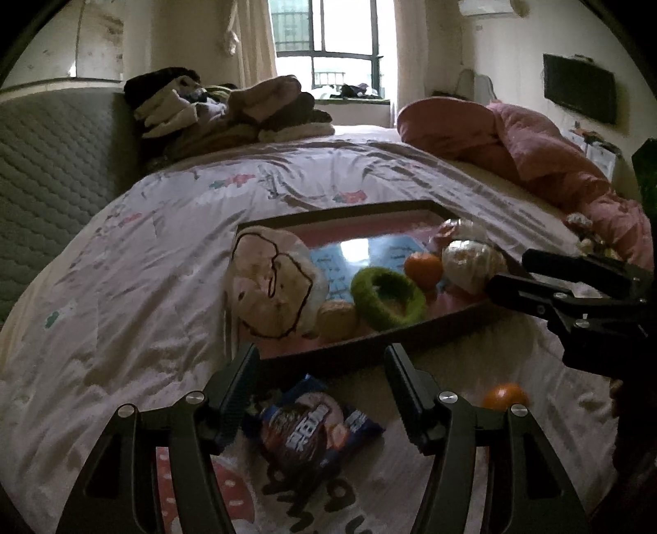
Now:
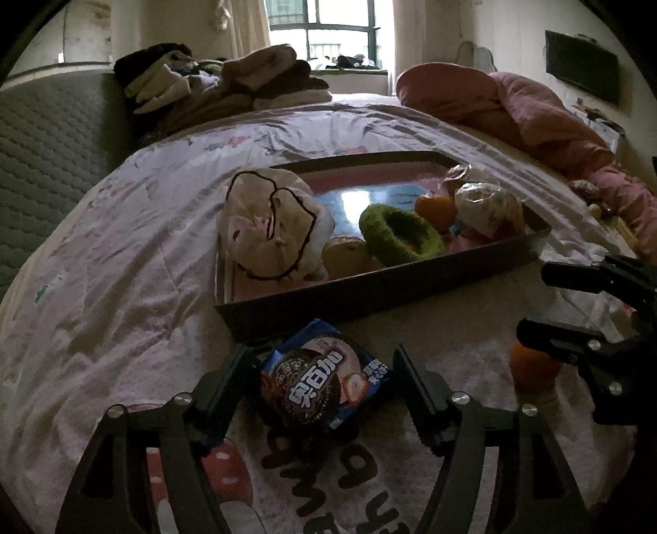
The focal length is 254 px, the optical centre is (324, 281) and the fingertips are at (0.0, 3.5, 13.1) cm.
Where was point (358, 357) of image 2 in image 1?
[341, 410]
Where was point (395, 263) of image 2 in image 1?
[380, 329]
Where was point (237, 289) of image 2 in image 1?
[242, 344]
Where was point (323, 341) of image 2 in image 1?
[313, 396]
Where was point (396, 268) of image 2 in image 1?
[379, 335]
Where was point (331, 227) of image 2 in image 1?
[327, 288]
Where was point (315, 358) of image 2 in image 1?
[306, 411]
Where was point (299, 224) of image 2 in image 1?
[297, 287]
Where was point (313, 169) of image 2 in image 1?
[312, 220]
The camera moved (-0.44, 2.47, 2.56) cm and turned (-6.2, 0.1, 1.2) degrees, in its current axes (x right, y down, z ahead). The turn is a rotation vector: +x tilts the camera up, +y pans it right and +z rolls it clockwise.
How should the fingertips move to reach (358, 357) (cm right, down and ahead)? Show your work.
Match in image 1: (341, 410)
Lens distortion: too large to triangulate
Depth by eye ≈ 11.6 cm
Right of the camera = (x - centre x) · depth / focal length = (358 - 324) · 11.6 / 254 = 1.6 cm
Down from the camera = (y - centre y) · depth / focal length = (357 - 281) · 11.6 / 254 = 3.5 cm
Offset = (right, down, depth) - fingertips = (1.6, 3.5, 11.6) - (0.0, 3.5, 13.1) = (1.6, 0.0, -1.5) cm
Between the fingers? yes
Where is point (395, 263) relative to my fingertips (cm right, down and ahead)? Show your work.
Match in image 1: (380, 329)
Lens distortion: small
With the camera's turn undone = (380, 329) rotated by (6.2, -0.1, -1.2) degrees = (379, 300)
Shift in y = 300 - 263 = 37 px
Pixels from centre = 300 - 281 = 19 px
Depth = (focal length · move down - pixels from centre · move ahead) / shift = (254 · 2.47 - 19 · 2.56) / 37 = (627.38 - 48.64) / 37 = 578.74 / 37 = 15.6 cm
Right of the camera = (x - centre x) · depth / focal length = (395 - 324) · 15.6 / 254 = 4.4 cm
Down from the camera = (y - centre y) · depth / focal length = (263 - 281) · 15.6 / 254 = -1.1 cm
Offset = (right, down, depth) - fingertips = (4.4, -1.1, 15.6) - (0.0, 3.5, 13.1) = (4.4, -4.6, 2.5) cm
Between the fingers? no
